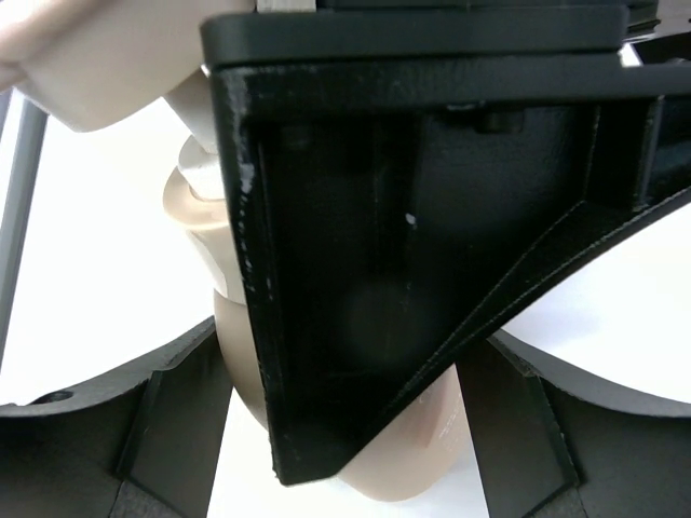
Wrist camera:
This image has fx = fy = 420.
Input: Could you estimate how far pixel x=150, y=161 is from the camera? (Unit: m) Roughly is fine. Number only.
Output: 0.26
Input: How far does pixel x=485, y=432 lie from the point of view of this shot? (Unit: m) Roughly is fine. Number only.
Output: 0.11
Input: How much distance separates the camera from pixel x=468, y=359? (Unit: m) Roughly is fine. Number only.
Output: 0.13
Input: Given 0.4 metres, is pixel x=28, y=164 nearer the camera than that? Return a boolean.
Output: true
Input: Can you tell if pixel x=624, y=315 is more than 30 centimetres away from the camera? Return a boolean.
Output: false
